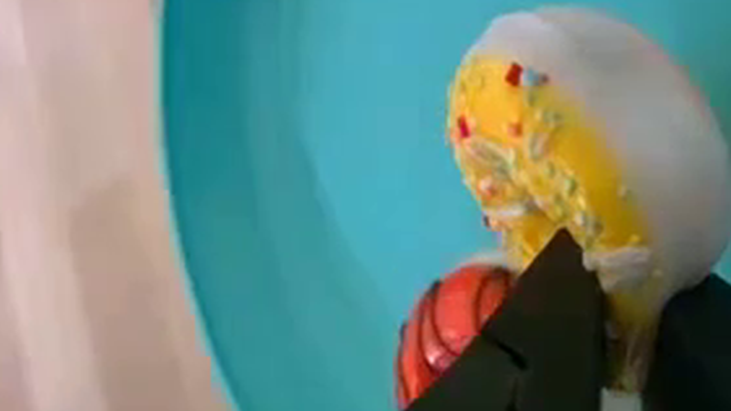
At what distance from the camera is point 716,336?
0.241 ft

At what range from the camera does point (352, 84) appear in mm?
180

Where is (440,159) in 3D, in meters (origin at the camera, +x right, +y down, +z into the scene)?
(0.015, -0.009, 0.162)

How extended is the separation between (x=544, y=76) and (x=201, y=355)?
0.535 feet

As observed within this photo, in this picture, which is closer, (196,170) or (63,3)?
(196,170)

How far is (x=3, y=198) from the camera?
0.320 m

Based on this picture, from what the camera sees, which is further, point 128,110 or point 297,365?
point 128,110

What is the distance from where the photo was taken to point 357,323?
17.8 cm

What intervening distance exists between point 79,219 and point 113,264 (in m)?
0.023

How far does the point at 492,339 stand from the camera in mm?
77

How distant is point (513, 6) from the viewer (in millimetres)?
147

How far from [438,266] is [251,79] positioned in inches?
2.55

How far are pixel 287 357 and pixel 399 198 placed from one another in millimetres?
42

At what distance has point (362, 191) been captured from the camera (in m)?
0.179

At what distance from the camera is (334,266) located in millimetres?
183

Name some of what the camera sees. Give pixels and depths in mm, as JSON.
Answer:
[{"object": "small yellow-iced donut", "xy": [584, 178], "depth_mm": 87}]

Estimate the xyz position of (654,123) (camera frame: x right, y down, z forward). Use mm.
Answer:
(30, -8, 85)

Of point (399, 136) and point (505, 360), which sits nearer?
point (505, 360)
